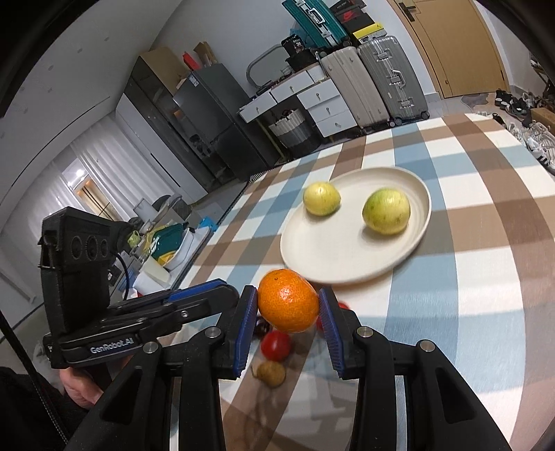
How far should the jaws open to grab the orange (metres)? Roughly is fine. I'd say 0.04 metres.
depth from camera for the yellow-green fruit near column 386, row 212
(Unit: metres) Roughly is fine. The depth is 0.17 metres.
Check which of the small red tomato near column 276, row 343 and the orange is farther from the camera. My answer is the small red tomato.
